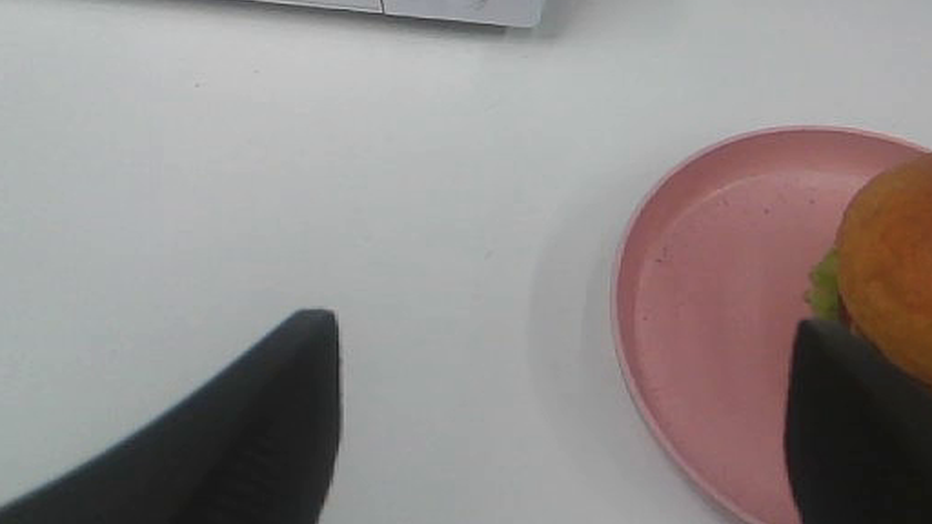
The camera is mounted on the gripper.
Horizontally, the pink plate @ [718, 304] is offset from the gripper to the right.
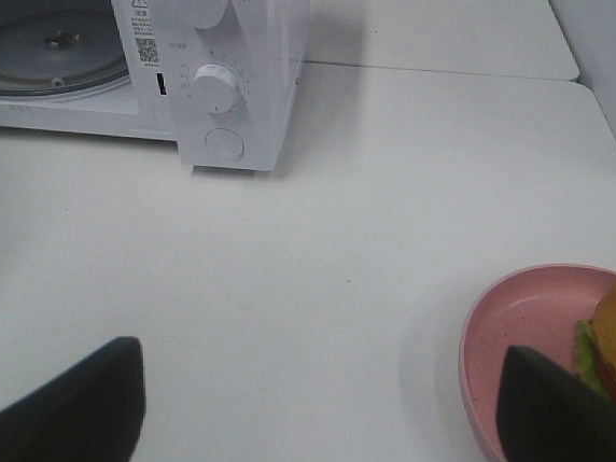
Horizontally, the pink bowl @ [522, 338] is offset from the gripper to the right.
